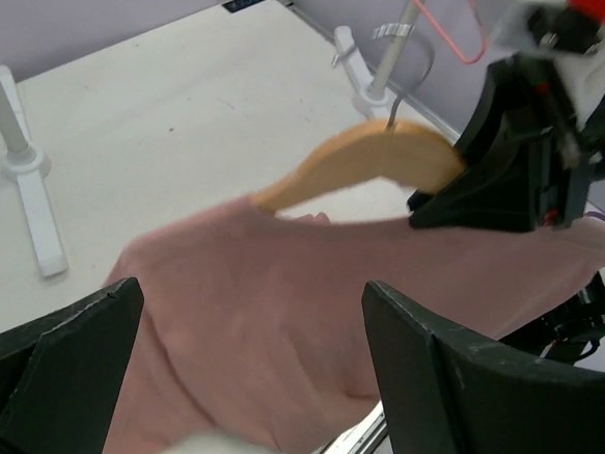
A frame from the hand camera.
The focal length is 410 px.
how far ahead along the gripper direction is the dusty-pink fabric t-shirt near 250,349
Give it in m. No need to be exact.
0.10 m
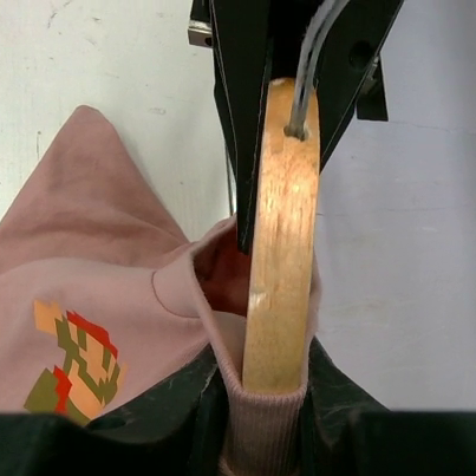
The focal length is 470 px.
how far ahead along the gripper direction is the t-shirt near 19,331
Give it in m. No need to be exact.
0.09 m
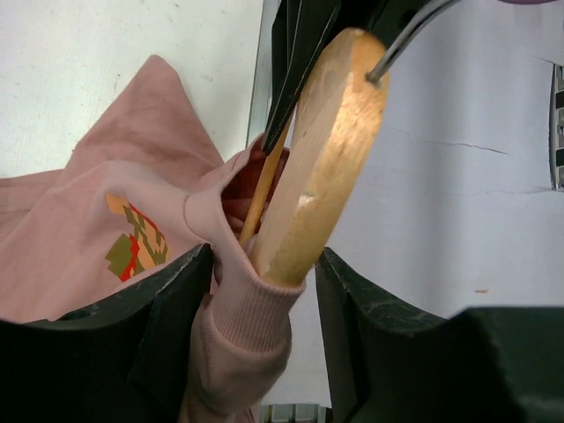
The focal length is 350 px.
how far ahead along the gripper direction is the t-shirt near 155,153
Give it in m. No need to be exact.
0.21 m
